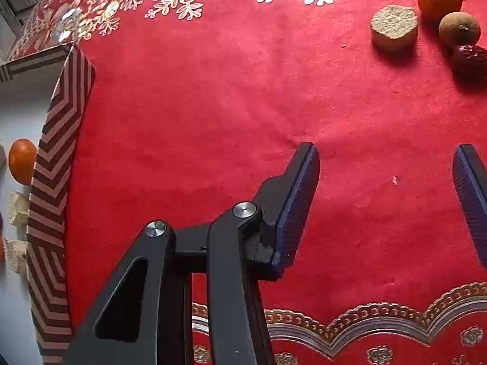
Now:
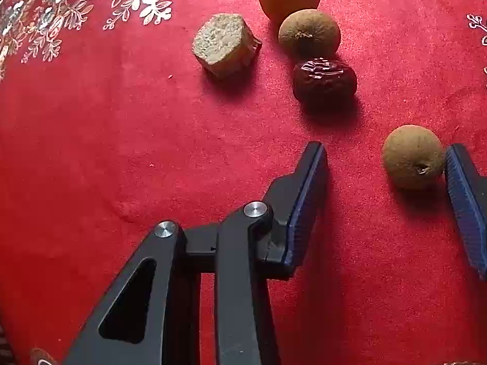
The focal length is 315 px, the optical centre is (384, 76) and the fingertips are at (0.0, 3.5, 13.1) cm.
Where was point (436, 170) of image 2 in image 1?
out of view
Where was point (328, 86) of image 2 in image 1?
[479, 62]
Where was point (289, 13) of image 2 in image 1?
[447, 12]
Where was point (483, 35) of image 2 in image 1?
out of view
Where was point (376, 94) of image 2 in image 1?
out of view
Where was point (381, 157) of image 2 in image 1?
out of view
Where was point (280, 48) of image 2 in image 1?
[434, 36]
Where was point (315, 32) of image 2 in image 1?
[470, 27]
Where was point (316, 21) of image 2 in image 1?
[470, 20]
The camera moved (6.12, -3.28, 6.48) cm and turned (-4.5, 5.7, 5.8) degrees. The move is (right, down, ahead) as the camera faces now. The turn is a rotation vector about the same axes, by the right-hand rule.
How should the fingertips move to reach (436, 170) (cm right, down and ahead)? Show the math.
Match in image 1: out of view, so can't triangulate
Estimated depth ≈ 11.4 cm
Right of the camera = (x - centre x) · depth / focal length = (436 - 384) · 11.4 / 315 = 1.9 cm
Down from the camera = (y - centre y) · depth / focal length = (170 - 76) · 11.4 / 315 = 3.4 cm
Offset = (right, down, depth) - fingertips = (1.9, 3.4, 11.4) - (0.0, 3.5, 13.1) = (1.9, -0.1, -1.7) cm
If I closed now, would that point be between the fingertips? yes
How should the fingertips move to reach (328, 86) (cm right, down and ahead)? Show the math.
Match in image 1: (479, 62)
Lens distortion: small
Corrected for the turn = (479, 62) rotated by (4.5, -5.7, -5.8) degrees = (443, 30)
Disparity in x = 443 - 328 = 115 px
Pixels from centre = 443 - 384 = 59 px
Depth = (focal length · move right - pixels from centre · move ahead) / disparity = (315 · 6.12 - 59 · 6.48) / 115 = (1927.8 - 382.32) / 115 = 1545.48 / 115 = 13.4 cm
Right of the camera = (x - centre x) · depth / focal length = (328 - 384) · 13.4 / 315 = -2.4 cm
Down from the camera = (y - centre y) · depth / focal length = (86 - 76) · 13.4 / 315 = 0.4 cm
Offset = (right, down, depth) - fingertips = (-2.4, 0.4, 13.4) - (0.0, 3.5, 13.1) = (-2.4, -3.1, 0.3) cm
If I closed now, would that point be between the fingertips? no
